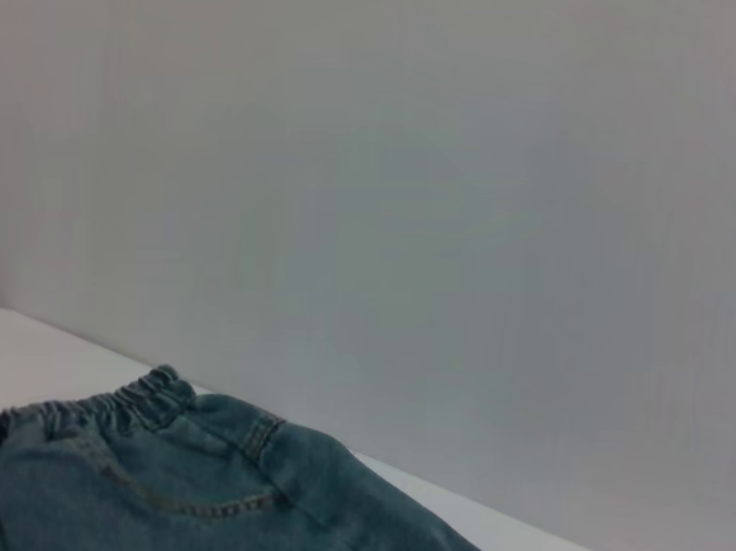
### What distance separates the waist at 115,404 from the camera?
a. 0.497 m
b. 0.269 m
a. 0.497 m

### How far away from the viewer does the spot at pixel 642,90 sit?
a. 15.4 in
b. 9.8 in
a. 15.4 in

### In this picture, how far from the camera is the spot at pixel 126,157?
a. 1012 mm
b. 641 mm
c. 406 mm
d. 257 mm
b. 641 mm

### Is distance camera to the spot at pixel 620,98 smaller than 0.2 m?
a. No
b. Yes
a. No

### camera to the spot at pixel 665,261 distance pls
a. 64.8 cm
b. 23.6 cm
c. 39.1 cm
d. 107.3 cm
c. 39.1 cm

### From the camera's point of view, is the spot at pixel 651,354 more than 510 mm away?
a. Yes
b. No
b. No

